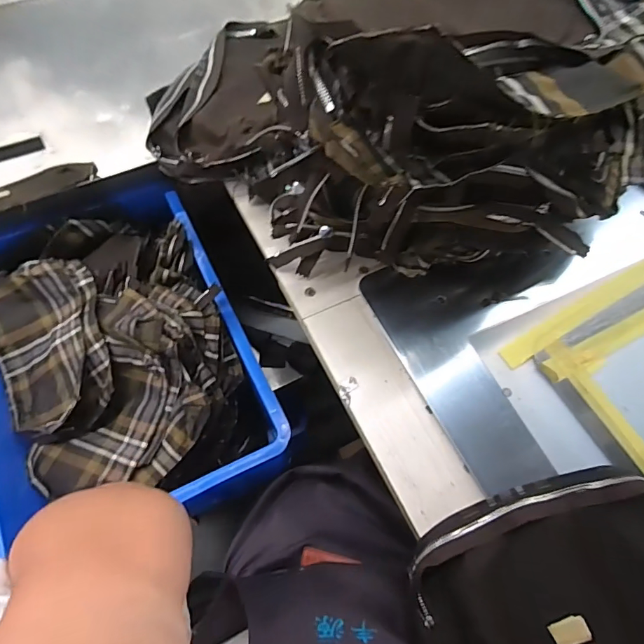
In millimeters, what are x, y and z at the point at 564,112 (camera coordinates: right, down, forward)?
(171, -145, 309)

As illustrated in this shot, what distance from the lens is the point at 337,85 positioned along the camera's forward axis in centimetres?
34.2

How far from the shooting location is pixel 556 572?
0.34m

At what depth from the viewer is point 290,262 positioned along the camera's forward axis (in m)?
0.49

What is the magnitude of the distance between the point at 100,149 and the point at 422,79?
2.270 ft

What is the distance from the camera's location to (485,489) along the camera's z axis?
0.38 m

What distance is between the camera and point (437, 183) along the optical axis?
13.16 inches

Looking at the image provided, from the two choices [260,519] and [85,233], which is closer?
[260,519]

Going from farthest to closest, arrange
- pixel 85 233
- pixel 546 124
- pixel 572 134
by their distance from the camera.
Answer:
pixel 85 233 → pixel 572 134 → pixel 546 124

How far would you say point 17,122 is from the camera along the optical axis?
76.6 cm

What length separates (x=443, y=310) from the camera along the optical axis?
48.6 centimetres

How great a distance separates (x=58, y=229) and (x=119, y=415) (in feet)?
0.99

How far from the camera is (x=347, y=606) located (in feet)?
0.95

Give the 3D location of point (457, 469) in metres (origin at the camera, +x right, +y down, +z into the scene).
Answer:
(0.128, 0.139, 0.393)

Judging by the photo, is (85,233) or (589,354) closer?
(589,354)

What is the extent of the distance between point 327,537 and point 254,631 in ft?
0.84

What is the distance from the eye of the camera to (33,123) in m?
0.77

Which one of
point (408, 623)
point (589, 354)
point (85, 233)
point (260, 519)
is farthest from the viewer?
point (85, 233)

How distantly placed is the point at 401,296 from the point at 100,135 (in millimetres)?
630

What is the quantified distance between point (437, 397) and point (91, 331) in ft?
1.57

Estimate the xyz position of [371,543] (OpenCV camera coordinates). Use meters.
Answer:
(0.056, 0.248, 0.469)

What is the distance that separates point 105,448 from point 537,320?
0.57 m

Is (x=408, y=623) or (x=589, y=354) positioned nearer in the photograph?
(x=408, y=623)
